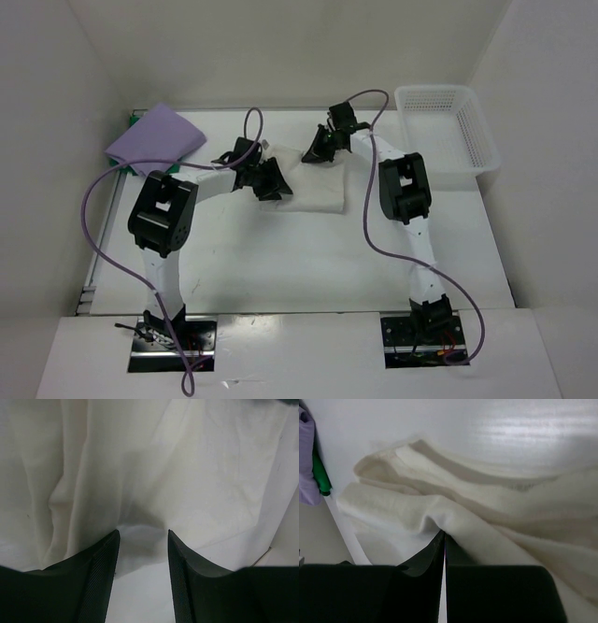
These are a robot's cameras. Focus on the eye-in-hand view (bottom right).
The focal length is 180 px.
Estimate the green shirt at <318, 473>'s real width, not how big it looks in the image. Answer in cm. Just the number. 2.7
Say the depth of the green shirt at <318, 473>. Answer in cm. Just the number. 39.2
